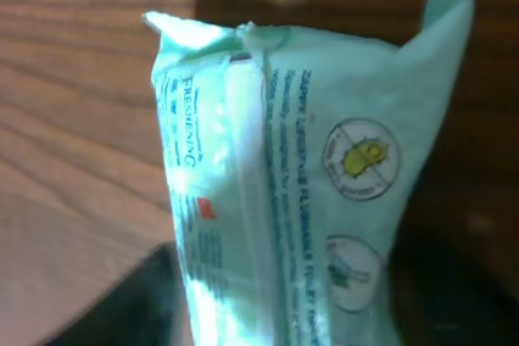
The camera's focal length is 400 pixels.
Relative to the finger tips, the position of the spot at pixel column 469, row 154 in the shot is higher.
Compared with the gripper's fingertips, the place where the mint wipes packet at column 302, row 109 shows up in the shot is higher.
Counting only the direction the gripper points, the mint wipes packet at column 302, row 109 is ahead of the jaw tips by 0.7 centimetres.
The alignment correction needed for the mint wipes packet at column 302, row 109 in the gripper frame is 0.4 centimetres to the right and 3.9 centimetres up.
